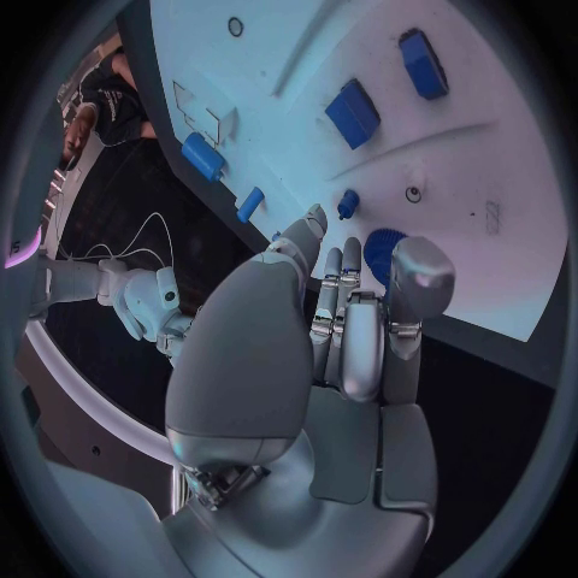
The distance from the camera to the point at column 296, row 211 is 18.9 cm.
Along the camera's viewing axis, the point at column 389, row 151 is 6.6 cm out.
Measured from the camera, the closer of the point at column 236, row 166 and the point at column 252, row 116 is the point at column 252, row 116.
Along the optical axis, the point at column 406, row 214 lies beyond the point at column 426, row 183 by 2.8 cm.
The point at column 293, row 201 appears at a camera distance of 17.8 cm.
